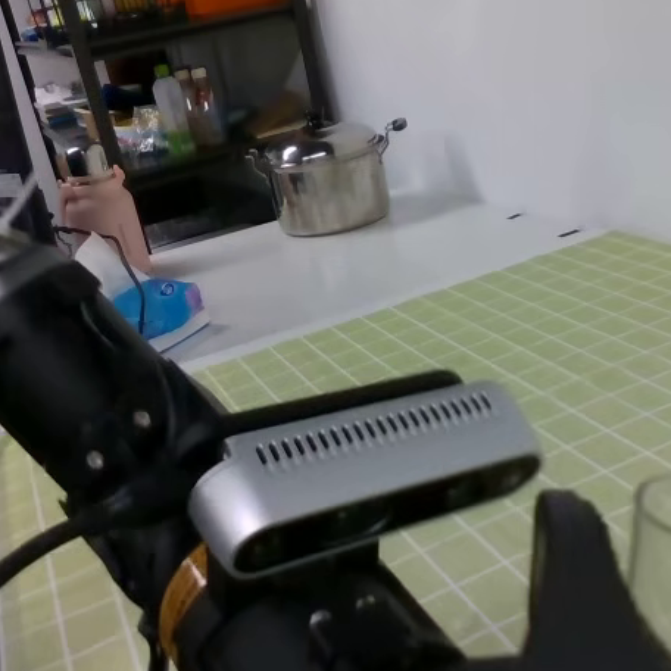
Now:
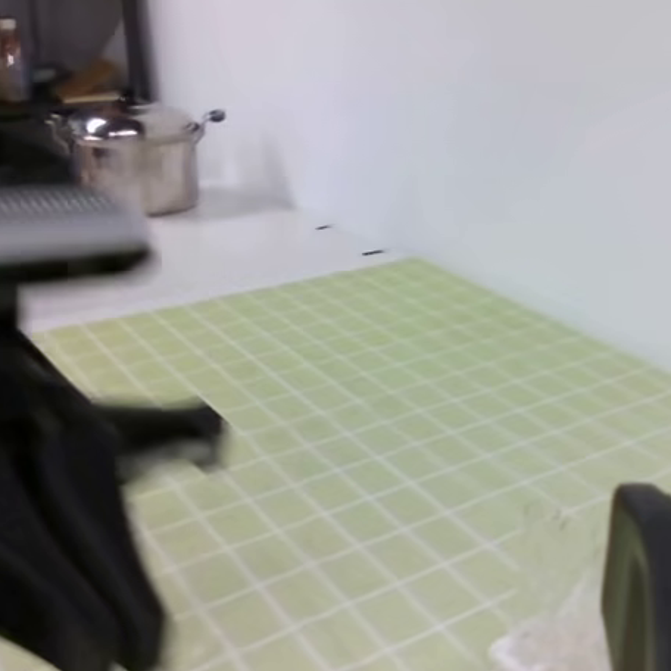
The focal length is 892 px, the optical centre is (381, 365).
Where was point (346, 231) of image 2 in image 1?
[539, 216]
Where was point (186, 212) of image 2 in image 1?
[379, 222]
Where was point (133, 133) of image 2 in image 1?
[323, 154]
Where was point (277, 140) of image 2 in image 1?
[459, 138]
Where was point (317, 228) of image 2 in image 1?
[508, 218]
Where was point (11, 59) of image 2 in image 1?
[206, 105]
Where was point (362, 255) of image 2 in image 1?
[559, 237]
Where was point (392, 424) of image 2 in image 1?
[617, 397]
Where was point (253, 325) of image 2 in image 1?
[461, 318]
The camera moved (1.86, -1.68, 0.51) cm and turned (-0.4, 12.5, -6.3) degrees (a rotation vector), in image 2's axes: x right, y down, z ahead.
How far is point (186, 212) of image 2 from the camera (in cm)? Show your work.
Same point in image 1: (379, 222)
Lens distortion: small
Corrected for the turn = (379, 222) rotated by (0.4, -12.5, 6.3) degrees = (198, 202)
Shift in x = 198 − 186 = 12 px
Pixels from centre = 198 − 381 = -183 px
Depth = (focal length × move right − pixels from centre × move ahead) ÷ shift = (892 × 1.86 − (-183) × 0.51) ÷ 12 = (1659.12 − (-93.33)) ÷ 12 = 1752.45 ÷ 12 = 146.0 cm
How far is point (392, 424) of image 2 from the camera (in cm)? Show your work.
Same point in image 1: (617, 397)
Lens distortion: small
Corrected for the turn = (617, 397) rotated by (0.4, -12.5, 6.3) degrees = (413, 404)
Shift in x = 413 − 392 = 21 px
Pixels from centre = 413 − 381 = 32 px
Depth = (focal length × move right − pixels from centre × move ahead) ÷ shift = (892 × 1.86 − 32 × 0.51) ÷ 21 = (1659.12 − 16.32) ÷ 21 = 1642.8 ÷ 21 = 78.2 cm
